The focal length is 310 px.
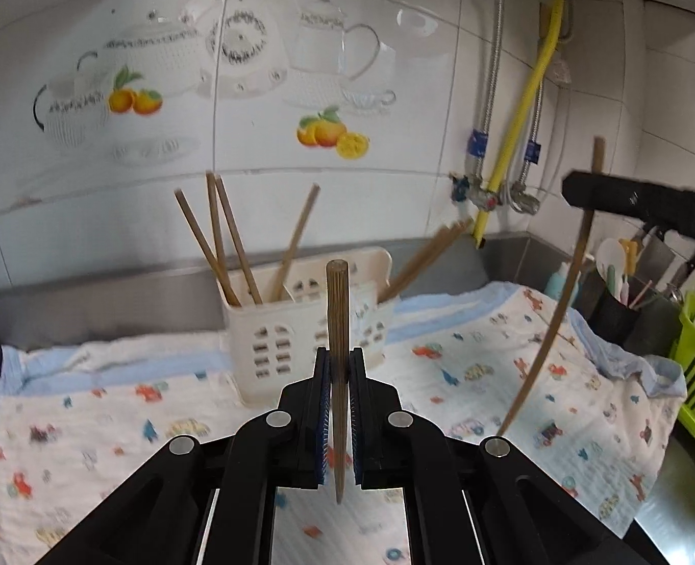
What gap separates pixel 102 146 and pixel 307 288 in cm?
29.4

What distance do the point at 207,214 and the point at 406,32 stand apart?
1.171 ft

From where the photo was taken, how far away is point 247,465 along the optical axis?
6.1 centimetres

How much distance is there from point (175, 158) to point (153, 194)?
0.049 m

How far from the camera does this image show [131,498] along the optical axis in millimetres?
44

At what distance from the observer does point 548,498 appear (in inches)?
1.80

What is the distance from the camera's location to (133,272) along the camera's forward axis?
322 mm

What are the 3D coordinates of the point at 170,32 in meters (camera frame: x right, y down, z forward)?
(-0.187, -0.264, 0.213)

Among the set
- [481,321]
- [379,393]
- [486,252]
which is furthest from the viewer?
[486,252]

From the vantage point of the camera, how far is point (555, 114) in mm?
506

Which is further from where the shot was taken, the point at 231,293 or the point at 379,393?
the point at 231,293

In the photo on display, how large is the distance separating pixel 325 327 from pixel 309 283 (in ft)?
0.211

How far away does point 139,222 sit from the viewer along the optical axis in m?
0.310

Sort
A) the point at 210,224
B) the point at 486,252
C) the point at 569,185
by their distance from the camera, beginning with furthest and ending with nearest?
the point at 486,252
the point at 210,224
the point at 569,185

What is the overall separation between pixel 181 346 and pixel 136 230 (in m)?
0.158

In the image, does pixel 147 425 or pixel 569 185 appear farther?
pixel 147 425

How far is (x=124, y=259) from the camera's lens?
12.65 inches

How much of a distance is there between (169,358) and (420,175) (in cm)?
43.7

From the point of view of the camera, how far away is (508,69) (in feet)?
1.325

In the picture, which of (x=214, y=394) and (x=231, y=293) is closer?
(x=231, y=293)

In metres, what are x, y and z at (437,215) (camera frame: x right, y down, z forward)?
(0.151, -0.112, 0.506)

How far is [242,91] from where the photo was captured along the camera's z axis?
0.947ft

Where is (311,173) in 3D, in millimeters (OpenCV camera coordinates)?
(-46, -137, 379)
